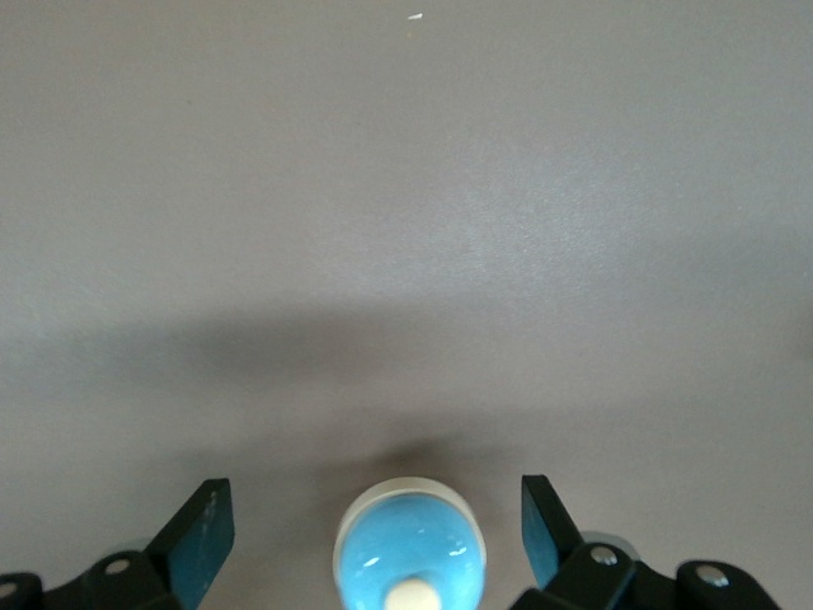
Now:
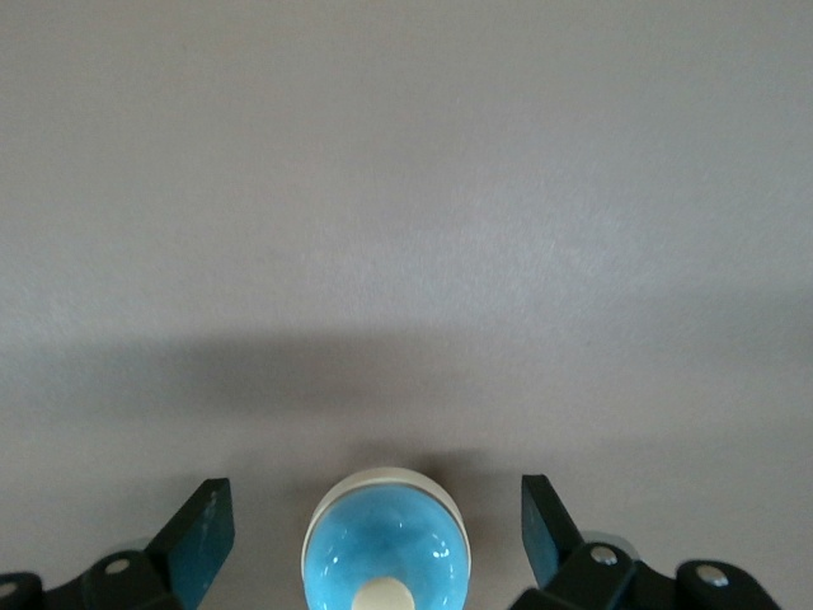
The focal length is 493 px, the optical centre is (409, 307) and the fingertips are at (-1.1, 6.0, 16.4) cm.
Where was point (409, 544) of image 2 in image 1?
[430, 547]
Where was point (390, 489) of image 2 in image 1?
[409, 499]
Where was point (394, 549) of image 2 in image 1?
[417, 553]
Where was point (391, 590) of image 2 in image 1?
[418, 589]
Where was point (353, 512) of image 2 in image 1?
[378, 522]
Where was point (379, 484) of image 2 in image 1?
[399, 495]
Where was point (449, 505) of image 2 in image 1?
[461, 506]
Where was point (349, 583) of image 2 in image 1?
[381, 585]
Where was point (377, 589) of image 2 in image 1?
[406, 589]
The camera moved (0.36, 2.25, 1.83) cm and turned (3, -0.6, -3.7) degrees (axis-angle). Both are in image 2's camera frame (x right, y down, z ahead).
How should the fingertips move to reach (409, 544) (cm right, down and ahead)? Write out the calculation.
Match in image 1: (430, 547)
Lens distortion: small
Without the rotation = (430, 547) rotated by (-3, 0.6, 3.7) degrees = (419, 581)
Disparity in y = 581 - 544 = 37 px
Pixels from centre = 581 - 307 = 274 px
Depth = (focal length × move down - pixels from centre × move ahead) / disparity = (493 × 2.25 - 274 × 1.83) / 37 = (1109.25 - 501.42) / 37 = 607.83 / 37 = 16.4 cm
Right of the camera = (x - centre x) × depth / focal length = (409 - 409) × 16.4 / 493 = 0.0 cm
Down from the camera = (y - centre y) × depth / focal length = (544 - 307) × 16.4 / 493 = 7.9 cm
From the fingertips = (right, down, depth) - fingertips = (0.0, 7.9, 16.4) - (-1.1, 6.0, 16.4) = (1.1, 1.9, 0.0) cm
If I closed now, would that point be between the fingertips? no
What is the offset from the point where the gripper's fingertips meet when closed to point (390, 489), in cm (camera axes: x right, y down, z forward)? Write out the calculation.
Match in image 1: (409, 499)
Lens distortion: small
Without the rotation = (409, 499) rotated by (-3, 0.6, 3.7) degrees = (401, 529)
Disparity in y = 529 - 489 = 40 px
Pixels from centre = 529 - 307 = 222 px
Depth = (focal length × move down - pixels from centre × move ahead) / disparity = (493 × 2.25 - 222 × 1.83) / 40 = (1109.25 - 406.26) / 40 = 702.99 / 40 = 17.6 cm
Right of the camera = (x - centre x) × depth / focal length = (390 - 409) × 17.6 / 493 = -0.7 cm
Down from the camera = (y - centre y) × depth / focal length = (489 - 307) × 17.6 / 493 = 6.5 cm
From the fingertips = (right, down, depth) - fingertips = (-0.7, 6.5, 17.6) - (-1.1, 6.0, 16.4) = (0.4, 0.5, 1.2) cm
If I closed now, would that point be between the fingertips? maybe
